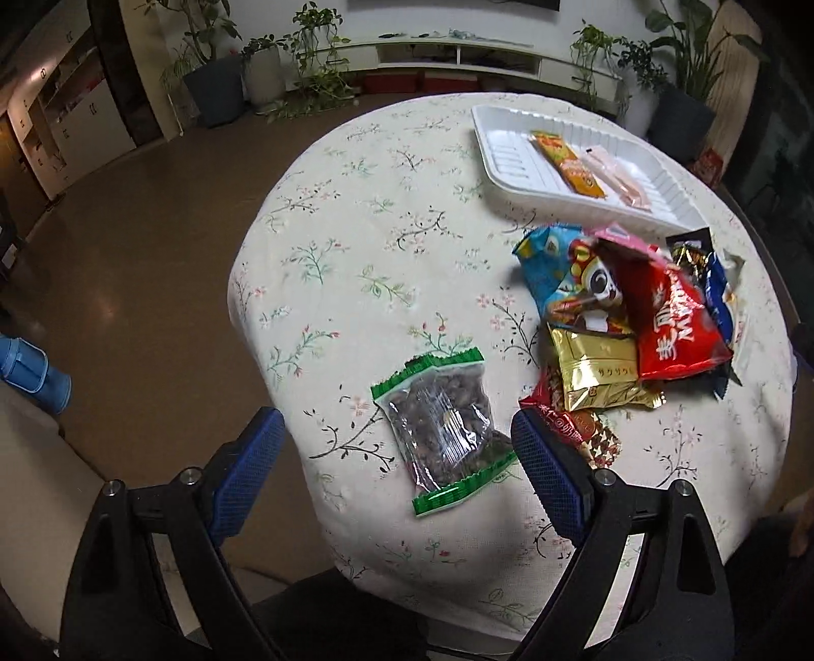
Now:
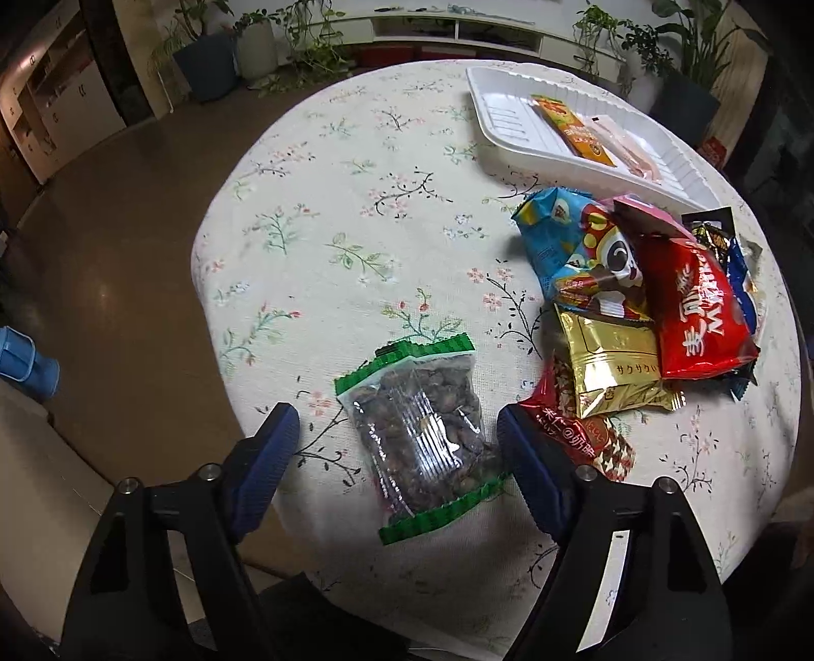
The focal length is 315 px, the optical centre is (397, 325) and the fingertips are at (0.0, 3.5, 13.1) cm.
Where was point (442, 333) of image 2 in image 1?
[457, 349]
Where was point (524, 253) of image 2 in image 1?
[523, 281]
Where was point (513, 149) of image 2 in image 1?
[514, 190]
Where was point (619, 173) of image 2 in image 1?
[607, 205]
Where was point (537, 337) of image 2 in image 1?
[534, 350]
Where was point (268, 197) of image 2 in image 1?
[301, 231]
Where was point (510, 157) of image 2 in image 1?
[511, 196]
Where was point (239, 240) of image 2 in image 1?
[278, 270]
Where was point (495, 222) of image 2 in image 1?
[499, 255]
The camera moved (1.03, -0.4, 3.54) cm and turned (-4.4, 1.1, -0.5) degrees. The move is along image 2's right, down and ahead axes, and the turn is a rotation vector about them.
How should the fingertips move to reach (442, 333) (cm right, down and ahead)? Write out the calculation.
Match in image 1: (457, 349)
Lens distortion: small
With the camera's turn undone = (457, 349) rotated by (4.4, -1.1, 0.5) degrees = (450, 325)
Disparity in x = 450 - 442 = 8 px, too small to triangulate
Estimated depth ≈ 15.1 cm
Right of the camera = (x - centre x) × depth / focal length = (442 - 397) × 15.1 / 315 = 2.2 cm
Down from the camera = (y - centre y) × depth / focal length = (333 - 325) × 15.1 / 315 = 0.4 cm
From the fingertips = (right, down, depth) - fingertips = (2.2, 0.4, 15.1) - (0.0, 3.5, 13.1) = (2.2, -3.1, 2.0) cm
Between the fingers? no
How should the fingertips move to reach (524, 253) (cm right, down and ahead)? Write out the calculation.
Match in image 1: (523, 281)
Lens distortion: small
With the camera's turn undone = (523, 281) rotated by (4.4, -1.1, 0.5) degrees = (518, 258)
Disparity in x = 518 - 524 = -6 px, too small to triangulate
Estimated depth ≈ 17.4 cm
Right of the camera ≈ 7.6 cm
Down from the camera ≈ -4.3 cm
From the fingertips = (right, down, depth) - fingertips = (7.6, -4.3, 17.4) - (0.0, 3.5, 13.1) = (7.6, -7.8, 4.3) cm
Between the fingers? no
